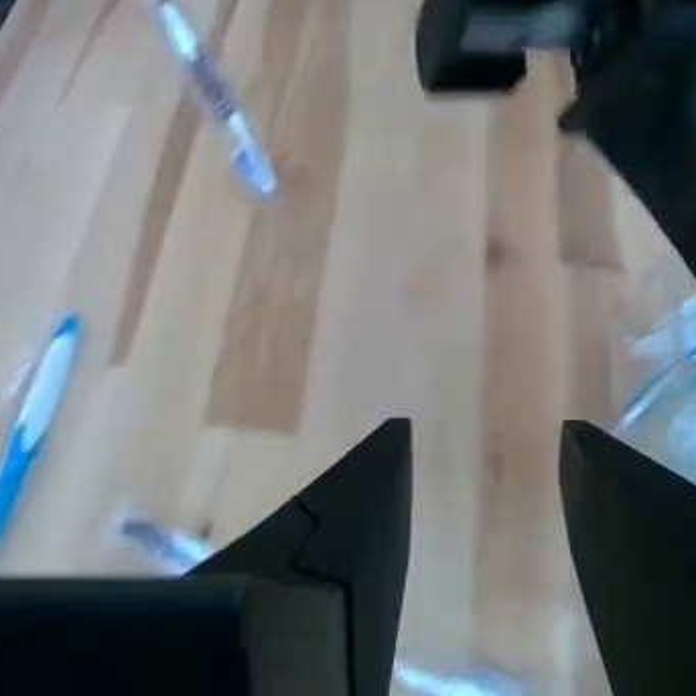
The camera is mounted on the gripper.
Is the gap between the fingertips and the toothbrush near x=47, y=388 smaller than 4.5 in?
Nope

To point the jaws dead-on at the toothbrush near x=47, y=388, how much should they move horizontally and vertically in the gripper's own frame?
7.4 in left, then 3.1 in down

